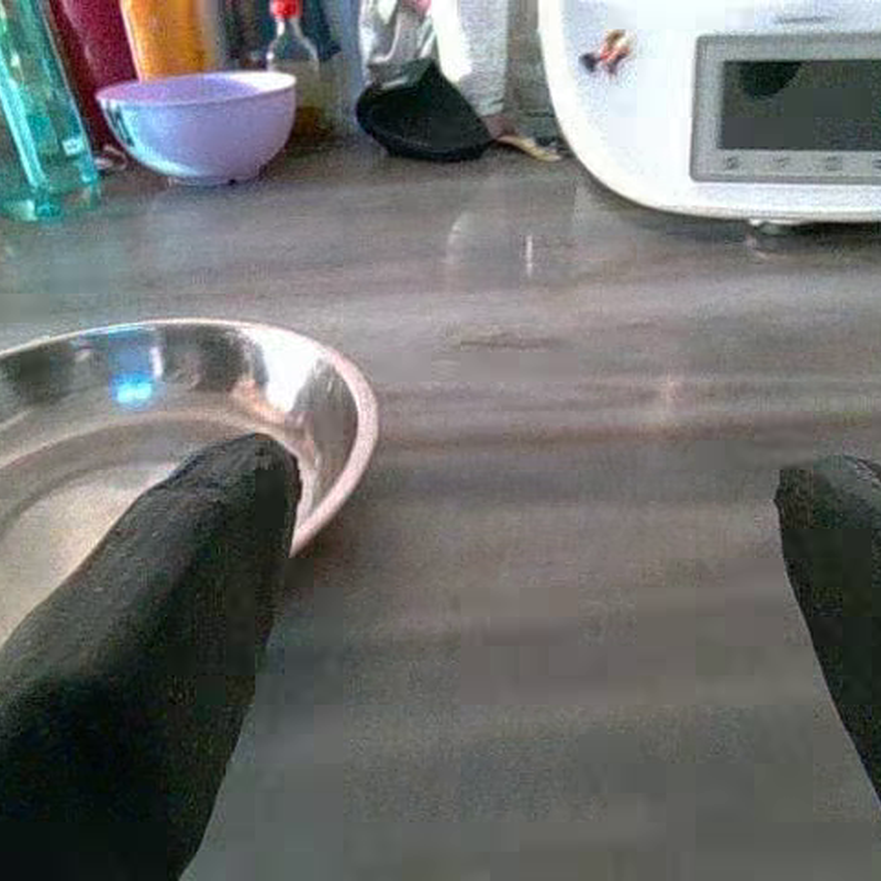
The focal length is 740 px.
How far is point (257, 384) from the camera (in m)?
0.23
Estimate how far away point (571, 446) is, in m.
0.23
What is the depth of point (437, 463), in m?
0.22
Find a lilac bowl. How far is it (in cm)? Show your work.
Location: (206, 129)
Edges: (112, 128), (290, 128)
Size in the image = 290 - 112 = 178 px
Real size ≈ 12.0 cm
Depth = focal length · real size / size in the image = 740 · 12.0 / 178 = 49.9 cm
